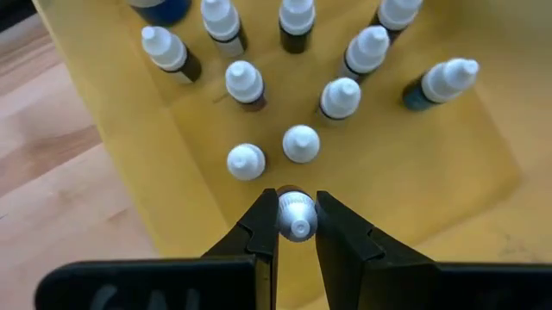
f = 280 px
Estimate the food coloring bottle at (301, 144)'s real width, not how big it looks in the image. Answer in cm. Use a full sentence.

The span of the food coloring bottle at (301, 144) from edge to edge is 1.8cm.

